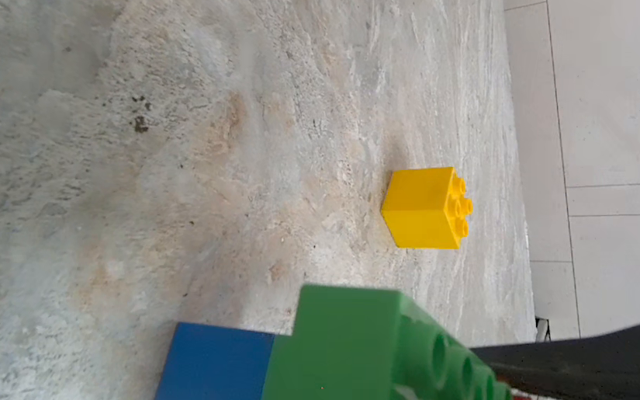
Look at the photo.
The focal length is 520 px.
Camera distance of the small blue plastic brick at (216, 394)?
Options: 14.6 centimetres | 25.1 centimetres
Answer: 14.6 centimetres
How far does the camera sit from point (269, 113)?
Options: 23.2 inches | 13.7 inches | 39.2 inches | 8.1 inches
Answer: 8.1 inches
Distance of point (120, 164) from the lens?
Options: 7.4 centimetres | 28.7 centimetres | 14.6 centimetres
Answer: 14.6 centimetres
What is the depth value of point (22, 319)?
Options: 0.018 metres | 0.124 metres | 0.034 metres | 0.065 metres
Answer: 0.124 metres
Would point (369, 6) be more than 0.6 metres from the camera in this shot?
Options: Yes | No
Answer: No
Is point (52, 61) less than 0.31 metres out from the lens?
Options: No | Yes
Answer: Yes
